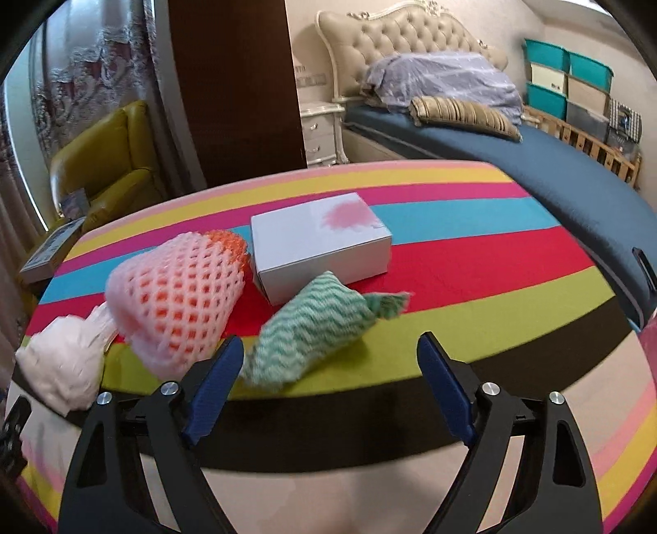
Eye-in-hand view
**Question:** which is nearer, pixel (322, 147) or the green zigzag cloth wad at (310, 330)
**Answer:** The green zigzag cloth wad at (310, 330).

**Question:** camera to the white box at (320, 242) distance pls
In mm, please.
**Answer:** 156 millimeters.

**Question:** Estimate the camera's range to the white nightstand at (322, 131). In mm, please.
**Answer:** 1330 millimeters.

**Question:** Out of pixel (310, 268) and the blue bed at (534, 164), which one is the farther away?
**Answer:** The blue bed at (534, 164).

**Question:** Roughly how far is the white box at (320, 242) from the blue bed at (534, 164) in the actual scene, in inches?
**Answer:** 39.6 inches.

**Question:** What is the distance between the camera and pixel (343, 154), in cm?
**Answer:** 148.8 centimeters.

